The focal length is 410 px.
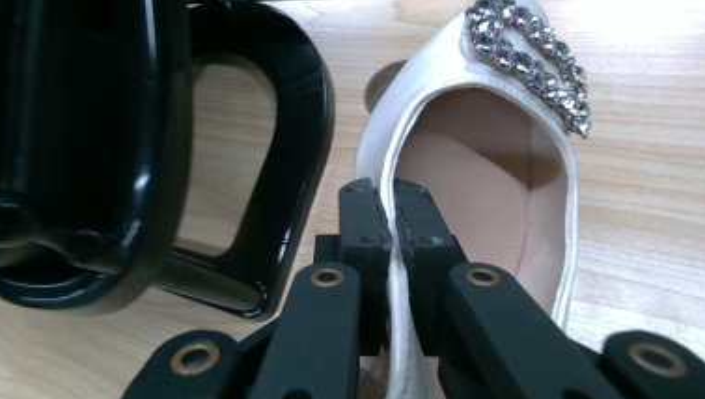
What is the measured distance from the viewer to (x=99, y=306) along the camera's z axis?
15.5cm

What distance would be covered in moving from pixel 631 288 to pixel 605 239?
2.4cm

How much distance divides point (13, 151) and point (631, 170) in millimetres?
255

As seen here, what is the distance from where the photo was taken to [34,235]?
0.390 feet

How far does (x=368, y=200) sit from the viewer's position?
10.3cm

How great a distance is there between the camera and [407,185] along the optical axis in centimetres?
12.0

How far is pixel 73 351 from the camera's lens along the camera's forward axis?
27.5cm

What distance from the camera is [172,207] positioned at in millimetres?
148

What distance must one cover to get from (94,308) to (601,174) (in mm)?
238

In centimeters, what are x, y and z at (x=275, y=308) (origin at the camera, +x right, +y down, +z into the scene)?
(-4.4, 6.3, 23.4)

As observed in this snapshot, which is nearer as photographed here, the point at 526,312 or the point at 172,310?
the point at 526,312

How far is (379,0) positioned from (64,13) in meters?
0.23

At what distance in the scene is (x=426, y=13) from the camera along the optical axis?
284 millimetres

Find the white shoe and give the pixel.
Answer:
[476, 165]

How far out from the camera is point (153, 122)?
0.457 feet

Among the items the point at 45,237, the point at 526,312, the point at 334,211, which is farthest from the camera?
the point at 334,211

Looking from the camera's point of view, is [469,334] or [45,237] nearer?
[469,334]

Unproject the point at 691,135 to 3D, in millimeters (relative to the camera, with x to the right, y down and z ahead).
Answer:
(166, -32, 198)
